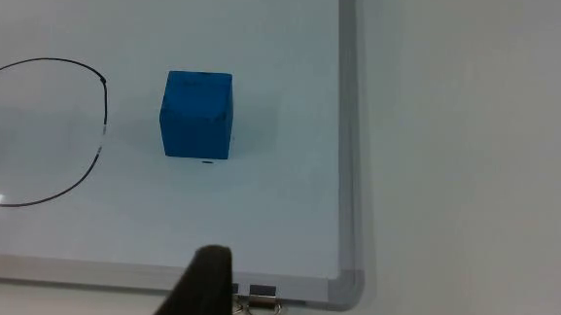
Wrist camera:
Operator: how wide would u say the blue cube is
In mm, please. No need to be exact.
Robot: It measures about 54 mm.
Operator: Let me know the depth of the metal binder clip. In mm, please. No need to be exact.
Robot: 394 mm or so.
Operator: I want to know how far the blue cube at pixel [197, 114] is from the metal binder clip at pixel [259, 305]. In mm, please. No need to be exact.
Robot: Approximately 141 mm.
